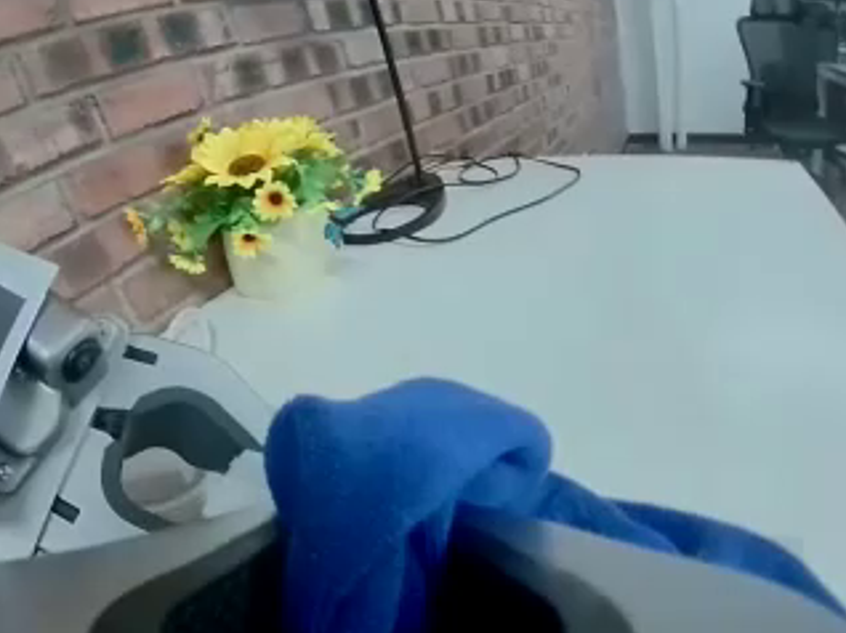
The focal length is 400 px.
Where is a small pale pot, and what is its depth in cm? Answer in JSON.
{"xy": [299, 256], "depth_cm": 38.7}
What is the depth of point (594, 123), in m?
1.92
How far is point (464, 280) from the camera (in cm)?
34.1
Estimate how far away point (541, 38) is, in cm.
120.1
